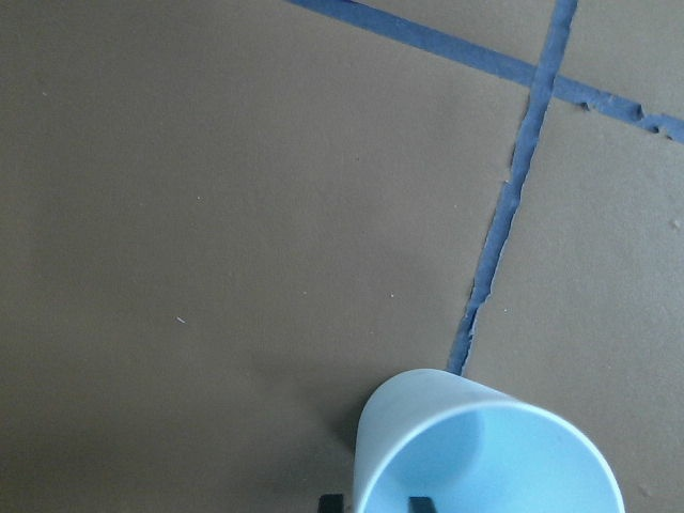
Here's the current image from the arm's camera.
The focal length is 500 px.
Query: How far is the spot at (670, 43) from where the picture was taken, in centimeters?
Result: 22.4 cm.
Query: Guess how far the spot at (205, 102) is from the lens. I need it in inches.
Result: 8.1 in.
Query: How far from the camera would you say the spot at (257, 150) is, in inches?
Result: 8.2 in.
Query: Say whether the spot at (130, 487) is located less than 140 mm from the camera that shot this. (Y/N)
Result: N.
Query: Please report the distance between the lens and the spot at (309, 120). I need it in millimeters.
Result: 210 mm.
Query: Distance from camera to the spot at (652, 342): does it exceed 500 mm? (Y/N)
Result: N.
